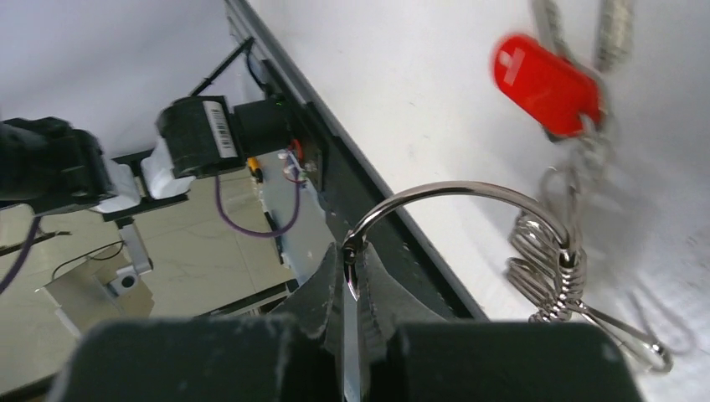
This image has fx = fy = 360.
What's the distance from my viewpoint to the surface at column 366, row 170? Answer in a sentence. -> Relative to the camera, the surface at column 366, row 170 sits at a depth of 0.308 meters.
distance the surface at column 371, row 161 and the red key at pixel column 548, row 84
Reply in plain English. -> Straight-line distance, the surface at column 371, row 161 to the red key at pixel column 548, row 84: 0.164 meters.
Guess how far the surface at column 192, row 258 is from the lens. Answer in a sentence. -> Relative to the camera, the surface at column 192, row 258 sits at a depth of 2.774 meters.
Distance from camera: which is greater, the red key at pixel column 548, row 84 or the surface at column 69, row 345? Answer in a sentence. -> Measured from the camera, the farther of the red key at pixel column 548, row 84 and the surface at column 69, row 345 is the surface at column 69, row 345.
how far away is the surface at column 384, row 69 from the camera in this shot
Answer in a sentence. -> Looking through the camera, the surface at column 384, row 69 is about 0.224 meters away.
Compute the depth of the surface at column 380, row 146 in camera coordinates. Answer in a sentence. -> Measured from the camera, the surface at column 380, row 146 is 0.258 meters away.
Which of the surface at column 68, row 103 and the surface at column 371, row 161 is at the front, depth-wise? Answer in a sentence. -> Looking at the surface at column 68, row 103 and the surface at column 371, row 161, what sits nearer the lens is the surface at column 371, row 161.
